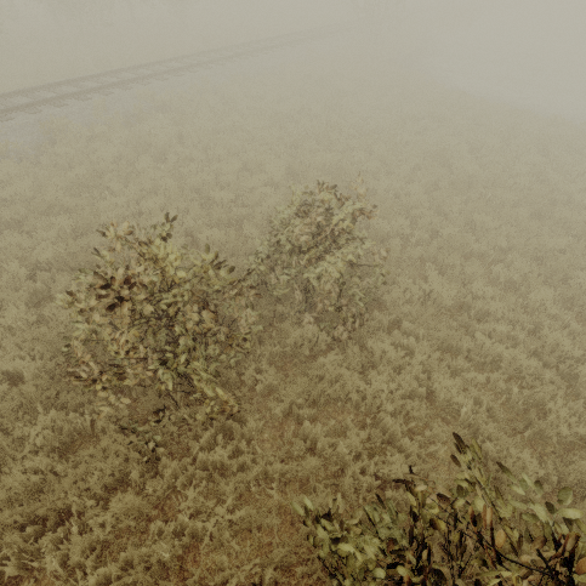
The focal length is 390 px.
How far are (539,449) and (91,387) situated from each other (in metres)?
6.04

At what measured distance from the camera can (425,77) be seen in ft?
70.7

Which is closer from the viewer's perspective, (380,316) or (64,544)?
(64,544)

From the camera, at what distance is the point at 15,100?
13.9 m

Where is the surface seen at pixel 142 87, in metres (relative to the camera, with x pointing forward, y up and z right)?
(16.04, 8.20, -6.09)

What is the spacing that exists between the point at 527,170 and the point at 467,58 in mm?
21772

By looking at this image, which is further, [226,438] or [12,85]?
[12,85]

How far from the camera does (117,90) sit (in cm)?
1554

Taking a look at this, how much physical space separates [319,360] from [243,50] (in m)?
22.6

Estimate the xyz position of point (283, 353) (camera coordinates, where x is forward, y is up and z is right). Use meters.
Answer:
(6.51, -1.05, -0.17)

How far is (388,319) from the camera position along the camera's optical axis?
7229mm

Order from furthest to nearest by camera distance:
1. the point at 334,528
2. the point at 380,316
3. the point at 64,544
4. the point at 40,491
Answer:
the point at 380,316, the point at 40,491, the point at 64,544, the point at 334,528

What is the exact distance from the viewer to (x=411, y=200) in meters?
10.3

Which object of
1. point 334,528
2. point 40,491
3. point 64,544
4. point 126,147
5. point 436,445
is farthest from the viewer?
point 126,147

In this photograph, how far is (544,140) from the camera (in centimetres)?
1448

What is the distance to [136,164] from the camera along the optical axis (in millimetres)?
10847

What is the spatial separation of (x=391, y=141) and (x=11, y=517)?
1348cm

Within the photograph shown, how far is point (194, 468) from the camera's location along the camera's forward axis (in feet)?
16.1

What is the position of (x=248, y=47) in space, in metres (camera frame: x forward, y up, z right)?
(23.59, 14.19, -2.66)

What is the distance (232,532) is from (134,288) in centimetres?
298

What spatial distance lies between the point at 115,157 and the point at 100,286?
9.17 meters

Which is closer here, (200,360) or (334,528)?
(334,528)

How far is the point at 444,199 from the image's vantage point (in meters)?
10.6
